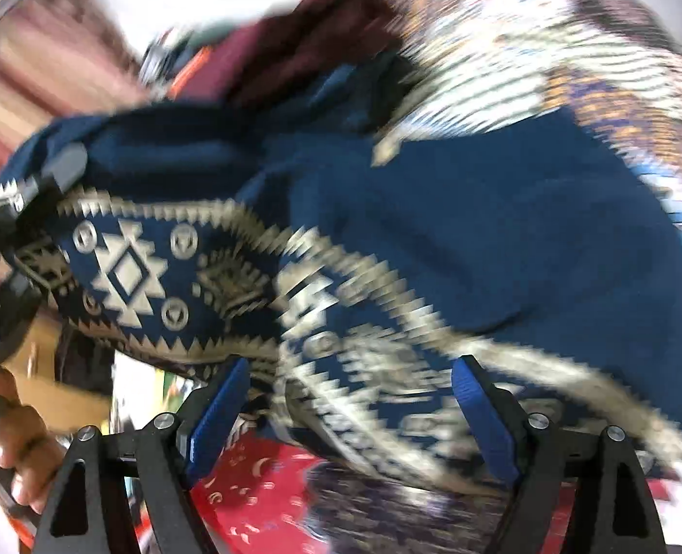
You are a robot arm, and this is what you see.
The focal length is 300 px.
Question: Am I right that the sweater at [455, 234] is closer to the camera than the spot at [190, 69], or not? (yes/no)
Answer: yes

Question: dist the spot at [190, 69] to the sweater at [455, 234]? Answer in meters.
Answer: It comes to 1.494 m.

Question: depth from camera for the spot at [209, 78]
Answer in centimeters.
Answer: About 23.2 cm from the camera.

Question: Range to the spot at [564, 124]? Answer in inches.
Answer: 6.6 in from the camera.

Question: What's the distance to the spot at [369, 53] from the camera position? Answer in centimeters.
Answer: Approximately 23.0 cm.

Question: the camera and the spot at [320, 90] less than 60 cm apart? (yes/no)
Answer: yes

